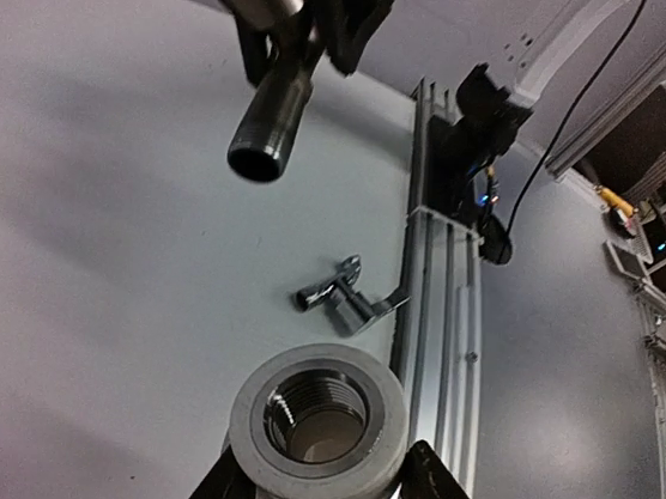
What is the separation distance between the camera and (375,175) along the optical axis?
518 millimetres

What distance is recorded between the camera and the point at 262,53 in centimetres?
14.9

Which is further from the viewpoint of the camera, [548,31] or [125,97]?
[125,97]

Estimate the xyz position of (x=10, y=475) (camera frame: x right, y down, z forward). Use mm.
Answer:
(-224, 157, 191)

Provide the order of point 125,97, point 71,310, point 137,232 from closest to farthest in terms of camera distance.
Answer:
point 71,310 < point 137,232 < point 125,97

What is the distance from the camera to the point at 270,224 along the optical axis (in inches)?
15.95

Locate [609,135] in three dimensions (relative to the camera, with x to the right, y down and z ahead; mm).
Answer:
(1055, -434, 1274)

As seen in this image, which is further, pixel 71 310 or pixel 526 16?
pixel 526 16

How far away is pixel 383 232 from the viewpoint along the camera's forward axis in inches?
18.39

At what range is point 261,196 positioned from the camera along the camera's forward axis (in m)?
0.42

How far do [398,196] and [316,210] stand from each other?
126 millimetres

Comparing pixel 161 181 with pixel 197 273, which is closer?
pixel 197 273

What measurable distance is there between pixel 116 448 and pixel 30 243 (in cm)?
18.7

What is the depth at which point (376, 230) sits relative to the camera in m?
0.46

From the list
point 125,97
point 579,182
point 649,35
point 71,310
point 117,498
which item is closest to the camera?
point 117,498

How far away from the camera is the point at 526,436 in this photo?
1.248ft

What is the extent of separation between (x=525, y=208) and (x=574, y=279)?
0.473ft

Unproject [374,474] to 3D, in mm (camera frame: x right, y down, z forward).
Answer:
(8, 45, 73)

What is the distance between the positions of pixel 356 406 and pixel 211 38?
23.83 inches

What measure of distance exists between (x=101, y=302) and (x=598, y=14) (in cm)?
55.6

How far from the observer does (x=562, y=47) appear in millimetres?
361

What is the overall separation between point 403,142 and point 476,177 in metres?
0.12

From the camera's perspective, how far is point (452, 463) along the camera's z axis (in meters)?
0.33
